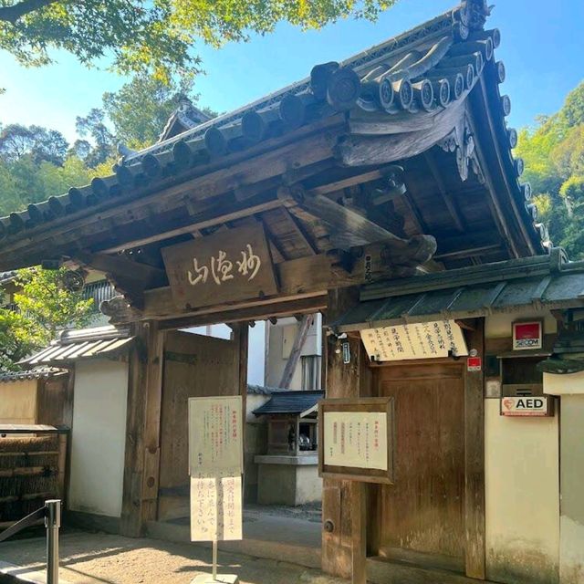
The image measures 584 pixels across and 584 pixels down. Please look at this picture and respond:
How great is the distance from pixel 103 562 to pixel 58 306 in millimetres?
10232

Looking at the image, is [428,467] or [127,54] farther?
[127,54]

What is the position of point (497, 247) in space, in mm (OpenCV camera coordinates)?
(2542, -547, 6863)

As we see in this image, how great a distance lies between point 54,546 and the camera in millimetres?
4707

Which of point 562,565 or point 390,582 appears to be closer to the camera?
point 562,565

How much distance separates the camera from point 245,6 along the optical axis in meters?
11.0

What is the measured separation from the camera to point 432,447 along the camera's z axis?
17.8 feet

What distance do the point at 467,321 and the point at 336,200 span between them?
1727 millimetres

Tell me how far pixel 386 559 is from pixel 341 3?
1032 cm

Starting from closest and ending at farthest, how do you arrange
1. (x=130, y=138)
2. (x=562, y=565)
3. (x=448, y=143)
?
(x=562, y=565) → (x=448, y=143) → (x=130, y=138)

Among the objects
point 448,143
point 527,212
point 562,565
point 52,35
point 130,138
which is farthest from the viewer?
point 130,138

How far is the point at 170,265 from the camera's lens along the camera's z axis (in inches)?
288

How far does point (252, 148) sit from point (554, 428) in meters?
3.38

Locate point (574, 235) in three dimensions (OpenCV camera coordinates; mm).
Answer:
(12079, -2400, 23766)

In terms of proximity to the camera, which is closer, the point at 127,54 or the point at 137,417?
the point at 137,417

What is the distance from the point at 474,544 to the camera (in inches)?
192

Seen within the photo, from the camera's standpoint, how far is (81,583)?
5.70m

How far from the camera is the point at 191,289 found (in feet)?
23.7

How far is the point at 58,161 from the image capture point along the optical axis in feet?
137

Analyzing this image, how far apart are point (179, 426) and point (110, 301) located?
7.07ft

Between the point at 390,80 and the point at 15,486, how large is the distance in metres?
7.55

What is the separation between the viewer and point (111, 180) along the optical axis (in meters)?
5.37

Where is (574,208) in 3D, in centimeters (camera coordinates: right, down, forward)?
(1287, -381, 2533)
